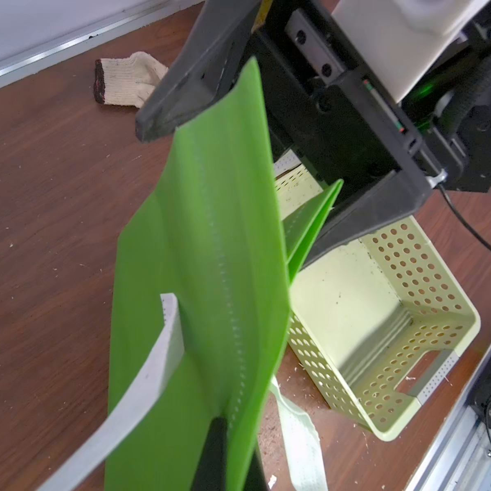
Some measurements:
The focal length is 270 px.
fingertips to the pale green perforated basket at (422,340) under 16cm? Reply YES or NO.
NO
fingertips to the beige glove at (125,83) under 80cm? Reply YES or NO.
YES
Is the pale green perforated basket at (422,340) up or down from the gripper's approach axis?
down
